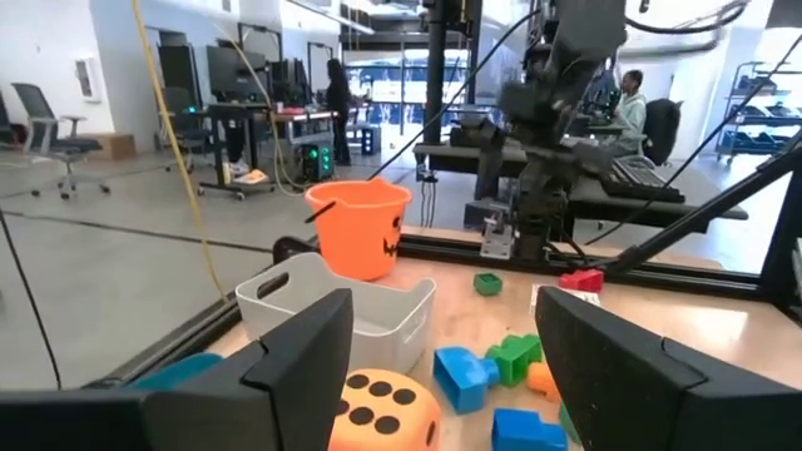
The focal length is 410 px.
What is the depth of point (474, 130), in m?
0.491
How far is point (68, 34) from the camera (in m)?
4.662
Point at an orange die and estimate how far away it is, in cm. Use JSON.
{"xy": [384, 411], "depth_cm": 27.3}
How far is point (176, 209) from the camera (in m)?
3.632
